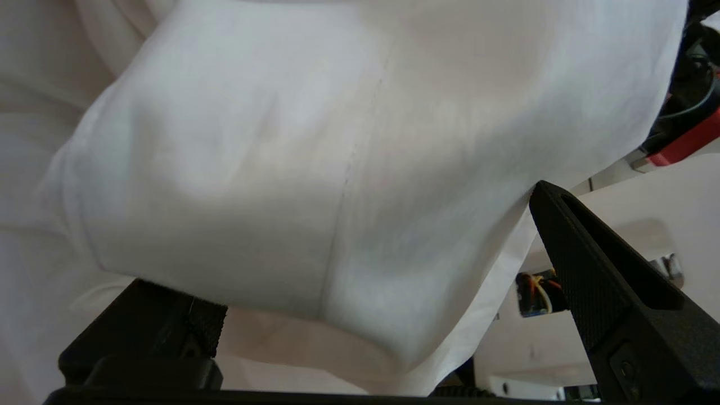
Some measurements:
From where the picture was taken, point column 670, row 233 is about 275 millimetres away.
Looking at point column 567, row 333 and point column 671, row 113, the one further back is point column 671, row 113.
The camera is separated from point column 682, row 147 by 500 millimetres.
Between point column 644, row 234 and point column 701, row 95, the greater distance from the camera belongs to point column 701, row 95.
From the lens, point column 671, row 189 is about 282 millimetres away.
